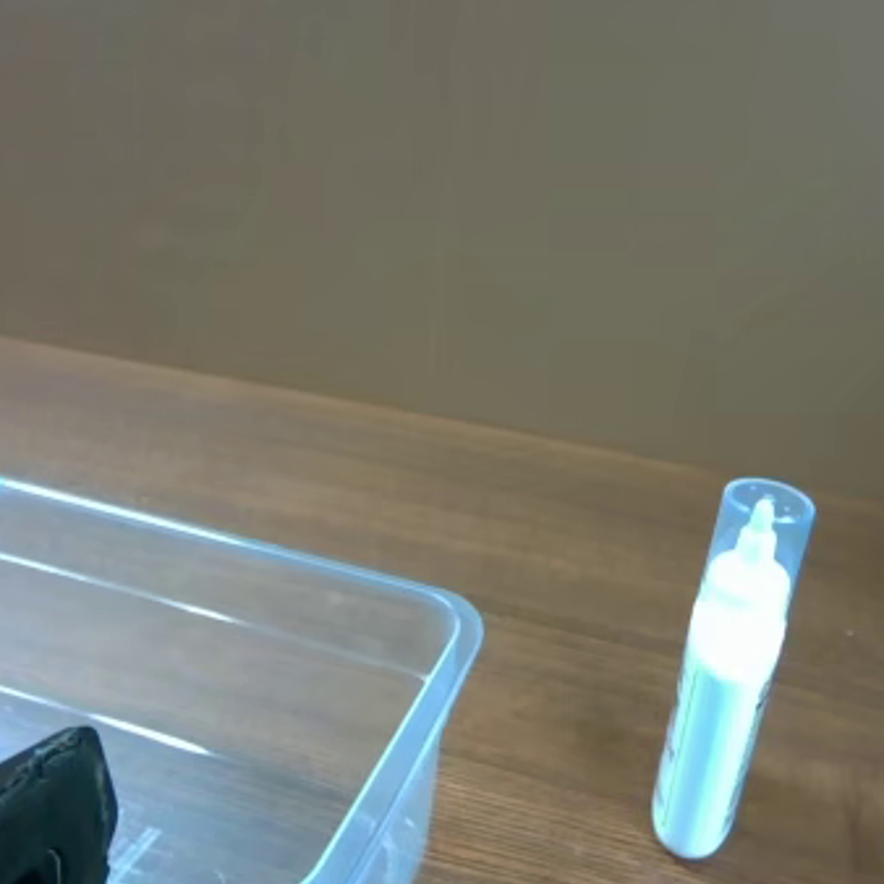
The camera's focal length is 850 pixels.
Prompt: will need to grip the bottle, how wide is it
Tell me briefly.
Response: Somewhere near 27 mm.

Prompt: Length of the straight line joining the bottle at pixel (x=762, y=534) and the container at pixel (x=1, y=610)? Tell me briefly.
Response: Close to 344 mm.

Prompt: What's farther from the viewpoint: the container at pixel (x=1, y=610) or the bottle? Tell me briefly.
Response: The container sits farther back.

